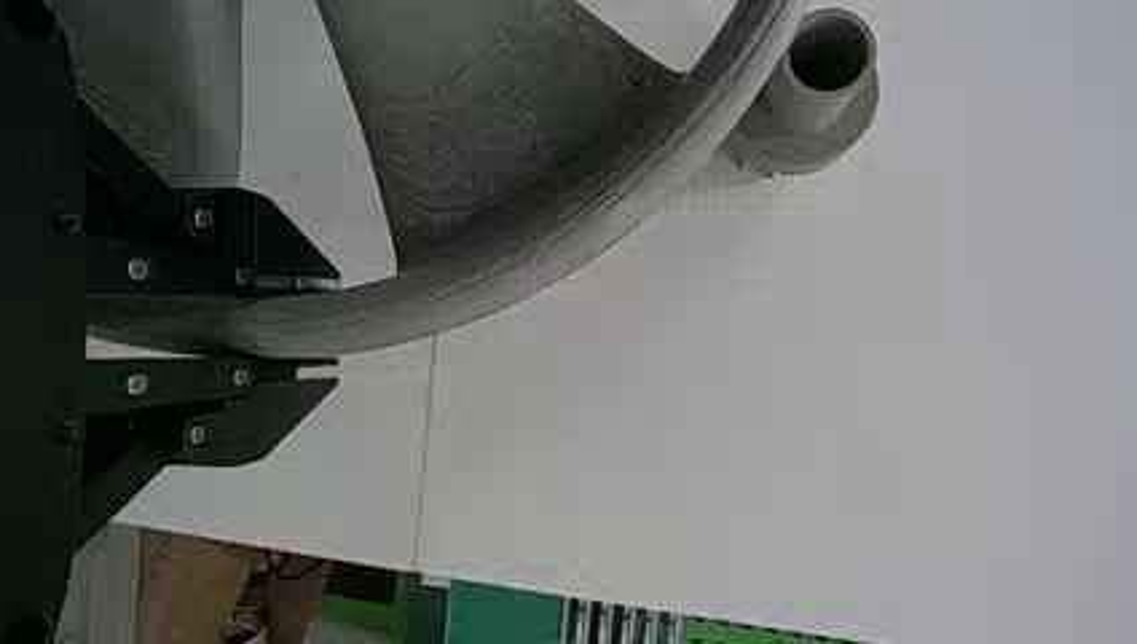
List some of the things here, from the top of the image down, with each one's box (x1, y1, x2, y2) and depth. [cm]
1. gray cylindrical tube: [759, 8, 877, 134]; 25.7 cm
2. brown cardboard box: [137, 531, 333, 644]; 75.0 cm

